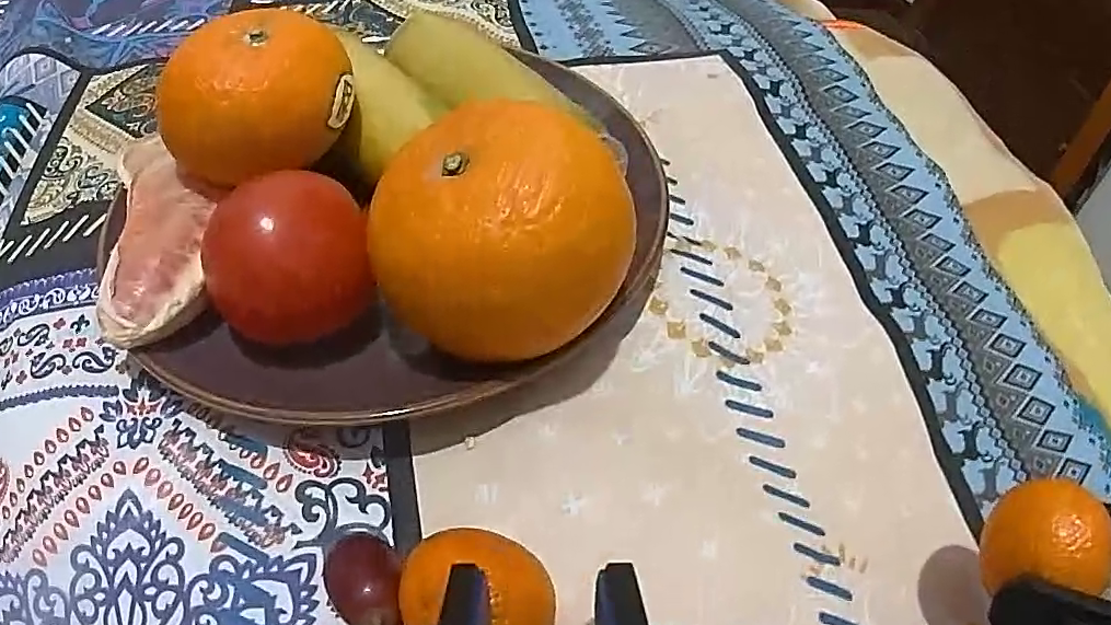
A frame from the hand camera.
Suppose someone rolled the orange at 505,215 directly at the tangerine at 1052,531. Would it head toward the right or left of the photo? Right
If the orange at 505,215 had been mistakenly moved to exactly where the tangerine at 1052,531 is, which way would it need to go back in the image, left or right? Left
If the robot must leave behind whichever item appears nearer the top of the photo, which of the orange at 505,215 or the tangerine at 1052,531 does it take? The tangerine
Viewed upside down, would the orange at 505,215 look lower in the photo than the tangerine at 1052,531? Yes
